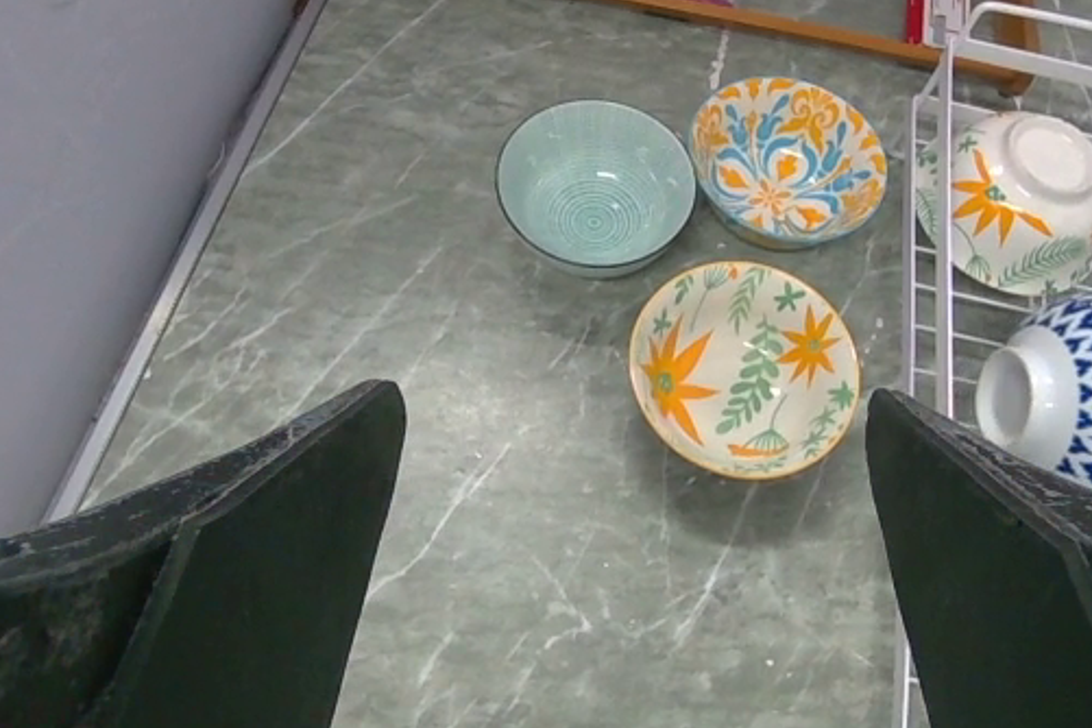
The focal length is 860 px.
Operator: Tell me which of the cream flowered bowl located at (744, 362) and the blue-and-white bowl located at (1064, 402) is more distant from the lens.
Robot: the cream flowered bowl
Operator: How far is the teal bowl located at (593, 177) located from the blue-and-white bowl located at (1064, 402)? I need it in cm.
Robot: ~27.9 cm
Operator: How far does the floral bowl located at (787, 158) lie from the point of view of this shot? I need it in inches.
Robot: ~21.9 in
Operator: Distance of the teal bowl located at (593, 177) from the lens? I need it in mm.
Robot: ~507 mm
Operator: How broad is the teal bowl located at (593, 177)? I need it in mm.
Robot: ~110 mm
